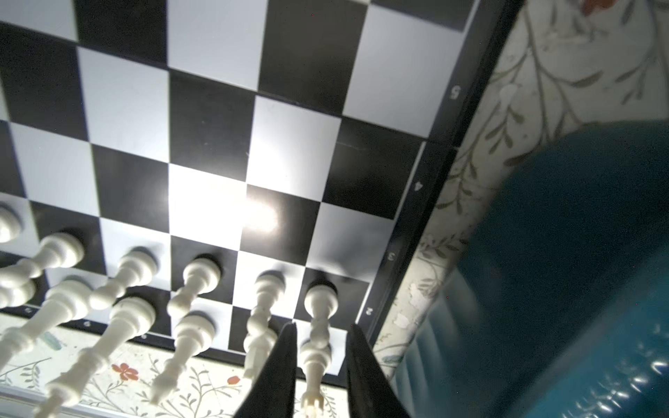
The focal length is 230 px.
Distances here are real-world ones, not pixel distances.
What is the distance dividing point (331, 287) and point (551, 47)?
0.127 meters

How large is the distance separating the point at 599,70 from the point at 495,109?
0.123ft

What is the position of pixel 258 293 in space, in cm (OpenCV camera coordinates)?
(-3.0, 3.9, 10.8)

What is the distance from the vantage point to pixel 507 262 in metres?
0.083

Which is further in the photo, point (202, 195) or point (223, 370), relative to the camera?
point (223, 370)

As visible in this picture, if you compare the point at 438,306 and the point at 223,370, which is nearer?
the point at 438,306

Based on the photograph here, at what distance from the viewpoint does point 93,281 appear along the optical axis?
11.8cm

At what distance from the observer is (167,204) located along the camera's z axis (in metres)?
0.102

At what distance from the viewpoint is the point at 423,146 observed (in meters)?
0.088

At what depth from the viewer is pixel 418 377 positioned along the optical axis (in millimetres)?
115

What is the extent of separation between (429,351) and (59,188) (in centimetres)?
18.2

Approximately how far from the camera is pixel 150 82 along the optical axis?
0.085 metres

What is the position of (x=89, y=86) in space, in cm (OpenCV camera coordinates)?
(-8.6, -4.0, 8.6)

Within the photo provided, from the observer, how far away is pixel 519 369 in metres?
0.064

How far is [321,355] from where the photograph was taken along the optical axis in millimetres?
125

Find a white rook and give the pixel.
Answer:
[314, 356]

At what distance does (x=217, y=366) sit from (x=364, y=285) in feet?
0.419

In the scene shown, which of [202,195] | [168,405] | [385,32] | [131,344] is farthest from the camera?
[168,405]
